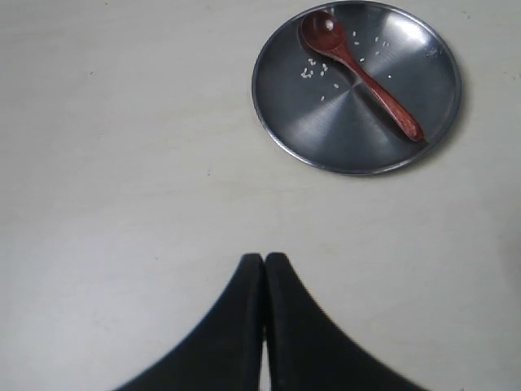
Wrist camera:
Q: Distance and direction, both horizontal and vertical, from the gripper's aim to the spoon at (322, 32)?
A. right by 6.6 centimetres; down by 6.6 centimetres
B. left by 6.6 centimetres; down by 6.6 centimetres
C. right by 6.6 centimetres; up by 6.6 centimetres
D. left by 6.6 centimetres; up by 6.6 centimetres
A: C.
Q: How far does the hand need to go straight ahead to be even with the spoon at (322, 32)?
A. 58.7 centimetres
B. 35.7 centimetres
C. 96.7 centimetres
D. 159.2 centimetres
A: B.
